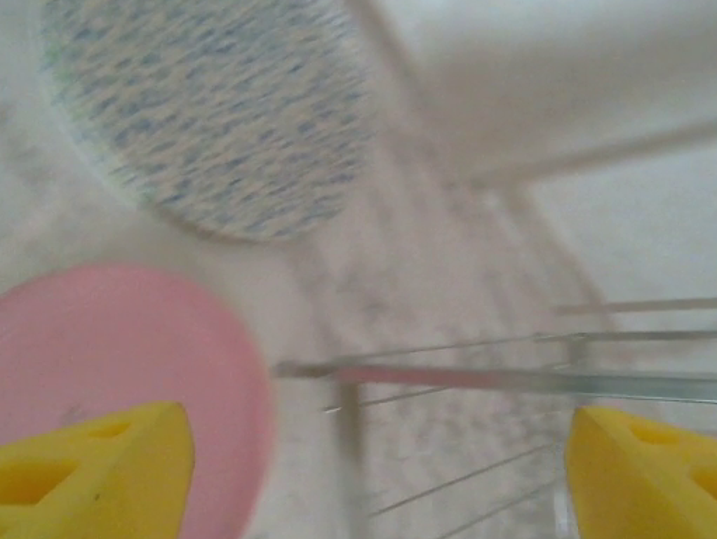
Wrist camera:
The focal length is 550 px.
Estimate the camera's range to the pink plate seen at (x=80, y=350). About 314 millimeters
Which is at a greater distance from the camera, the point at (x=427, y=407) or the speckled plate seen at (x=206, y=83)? The point at (x=427, y=407)
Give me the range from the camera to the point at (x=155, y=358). About 332 millimeters
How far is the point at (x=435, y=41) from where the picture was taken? About 517 millimeters
